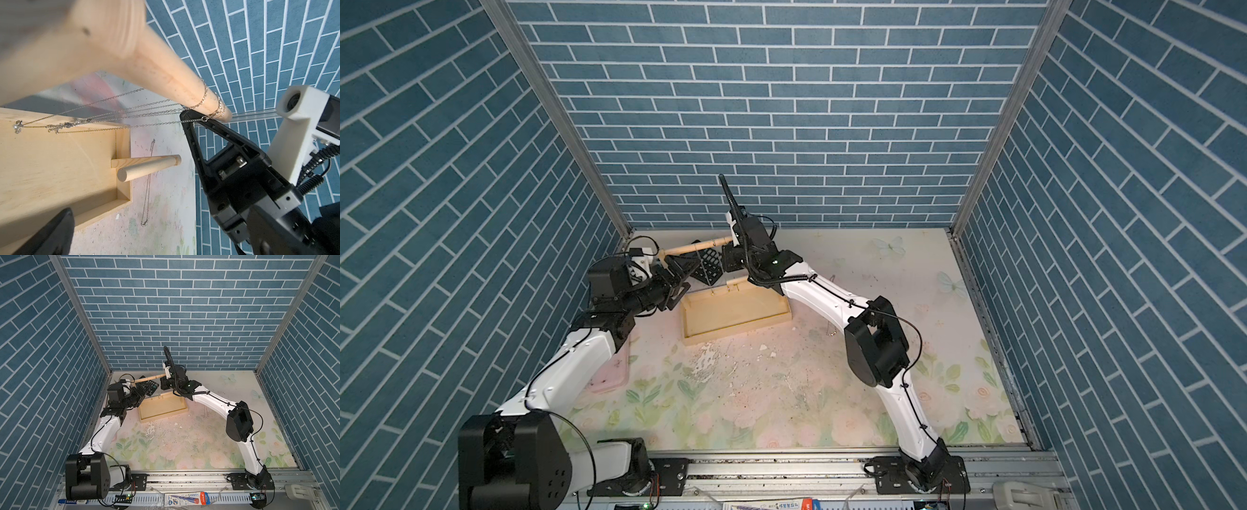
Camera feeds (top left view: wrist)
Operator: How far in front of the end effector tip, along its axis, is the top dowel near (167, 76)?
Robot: 0.006 metres
